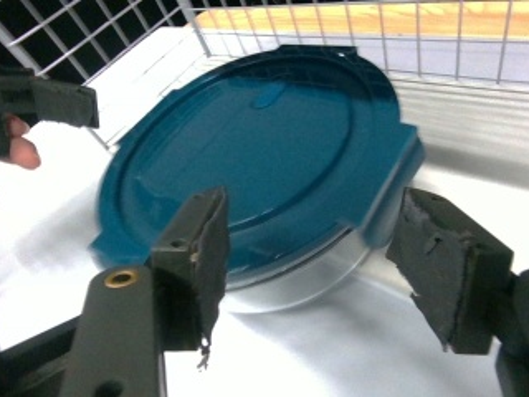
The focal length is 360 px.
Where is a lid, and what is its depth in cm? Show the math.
Position in the image: (281, 128)
Edge pixels: (98, 214), (401, 124)
Size in pixels = √((401 - 98)² + (214 - 124)²) = 316 px
Real size ≈ 13.8 cm
Depth = focal length × real size / size in pixels = 360 × 13.8 / 316 = 15.7 cm
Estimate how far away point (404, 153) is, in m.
0.13
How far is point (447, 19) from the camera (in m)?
0.33
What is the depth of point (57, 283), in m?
0.27
